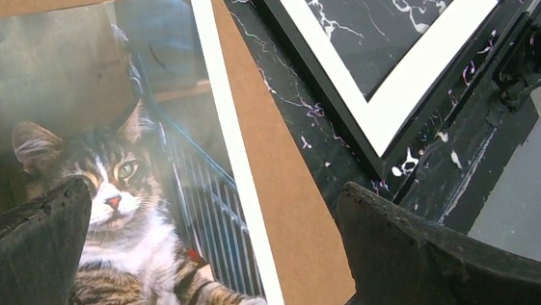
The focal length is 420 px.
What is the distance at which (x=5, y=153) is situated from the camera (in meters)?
0.260

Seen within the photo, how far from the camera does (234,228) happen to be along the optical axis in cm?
36.4

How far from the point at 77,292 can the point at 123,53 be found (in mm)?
180

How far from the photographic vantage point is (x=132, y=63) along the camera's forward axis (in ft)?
1.007

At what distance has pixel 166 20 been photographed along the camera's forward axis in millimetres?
321

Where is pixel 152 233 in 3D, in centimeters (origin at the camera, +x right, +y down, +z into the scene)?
(-9.3, 6.4, 32.1)

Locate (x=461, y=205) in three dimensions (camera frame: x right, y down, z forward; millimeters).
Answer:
(234, 65, 549)

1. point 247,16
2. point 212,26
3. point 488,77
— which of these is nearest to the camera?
point 212,26

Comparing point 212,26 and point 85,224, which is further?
point 212,26

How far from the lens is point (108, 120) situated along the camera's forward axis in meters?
0.298

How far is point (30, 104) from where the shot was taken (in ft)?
0.878

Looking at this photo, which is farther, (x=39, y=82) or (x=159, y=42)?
(x=159, y=42)

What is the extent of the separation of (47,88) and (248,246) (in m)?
0.211

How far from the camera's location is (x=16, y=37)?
261mm

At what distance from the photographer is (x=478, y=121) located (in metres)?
0.571

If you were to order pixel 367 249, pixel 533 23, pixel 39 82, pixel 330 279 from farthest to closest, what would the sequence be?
pixel 533 23 > pixel 330 279 > pixel 39 82 > pixel 367 249

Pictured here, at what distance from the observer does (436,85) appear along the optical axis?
509 mm

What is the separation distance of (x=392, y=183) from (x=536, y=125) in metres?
0.312

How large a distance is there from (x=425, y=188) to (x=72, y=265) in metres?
0.458

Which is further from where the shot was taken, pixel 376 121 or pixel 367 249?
pixel 376 121

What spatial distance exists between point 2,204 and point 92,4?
0.155 m

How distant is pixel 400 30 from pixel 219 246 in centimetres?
31.3

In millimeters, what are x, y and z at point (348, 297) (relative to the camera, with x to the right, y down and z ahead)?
(78, 149, 443)
